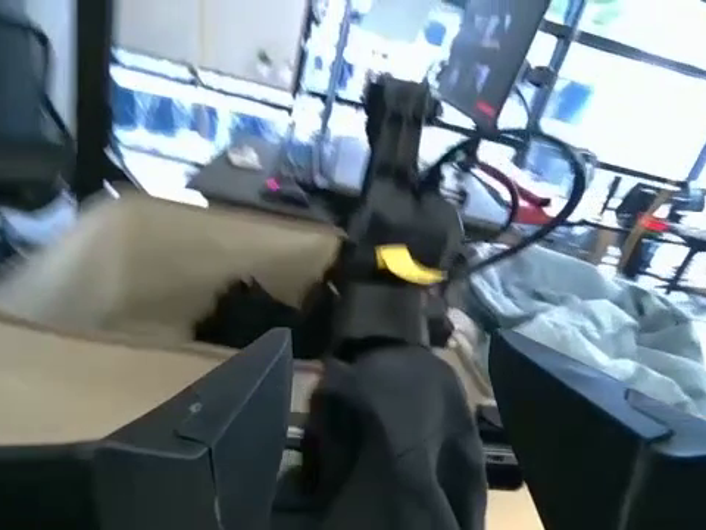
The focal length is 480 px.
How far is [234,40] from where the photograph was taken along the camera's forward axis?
283.6 centimetres

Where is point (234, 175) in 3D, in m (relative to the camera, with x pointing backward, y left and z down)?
(-1.171, 0.291, -0.219)

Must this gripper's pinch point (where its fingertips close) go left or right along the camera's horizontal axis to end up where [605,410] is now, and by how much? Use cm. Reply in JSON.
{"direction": "right", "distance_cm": 2.4}

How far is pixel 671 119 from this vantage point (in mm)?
3692

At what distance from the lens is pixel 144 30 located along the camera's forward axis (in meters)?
2.86

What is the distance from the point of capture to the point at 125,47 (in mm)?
2903

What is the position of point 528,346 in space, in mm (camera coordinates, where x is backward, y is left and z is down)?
(-94, -35, 16)

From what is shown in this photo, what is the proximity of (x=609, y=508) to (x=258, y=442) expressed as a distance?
0.174 feet

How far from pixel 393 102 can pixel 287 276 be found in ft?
0.92

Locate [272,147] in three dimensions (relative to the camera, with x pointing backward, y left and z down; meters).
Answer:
(-1.454, 0.244, -0.357)

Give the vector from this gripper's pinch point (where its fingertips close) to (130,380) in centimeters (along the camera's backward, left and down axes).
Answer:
(-26.6, 18.7, 7.3)

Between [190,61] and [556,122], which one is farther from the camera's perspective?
[556,122]

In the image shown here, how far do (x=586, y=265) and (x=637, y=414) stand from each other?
66.2 centimetres

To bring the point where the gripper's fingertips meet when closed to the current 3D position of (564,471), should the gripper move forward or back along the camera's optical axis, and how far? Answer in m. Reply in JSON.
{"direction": "back", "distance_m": 0.033}

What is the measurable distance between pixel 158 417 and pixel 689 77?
4.59 meters

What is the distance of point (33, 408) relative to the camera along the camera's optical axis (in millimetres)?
383

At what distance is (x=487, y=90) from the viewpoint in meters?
1.10

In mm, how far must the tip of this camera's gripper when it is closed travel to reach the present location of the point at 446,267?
194

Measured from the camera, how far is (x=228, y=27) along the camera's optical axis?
9.221ft

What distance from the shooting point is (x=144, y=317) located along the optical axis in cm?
63.6

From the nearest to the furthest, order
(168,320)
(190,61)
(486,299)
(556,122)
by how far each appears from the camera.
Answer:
(486,299) < (168,320) < (190,61) < (556,122)

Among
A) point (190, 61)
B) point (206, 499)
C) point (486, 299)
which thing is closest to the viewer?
point (206, 499)

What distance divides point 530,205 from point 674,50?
92.45 inches

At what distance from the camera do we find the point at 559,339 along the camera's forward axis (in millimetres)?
436

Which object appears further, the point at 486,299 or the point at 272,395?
the point at 486,299

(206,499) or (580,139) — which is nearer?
(206,499)

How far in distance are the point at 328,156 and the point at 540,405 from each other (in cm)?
132.0
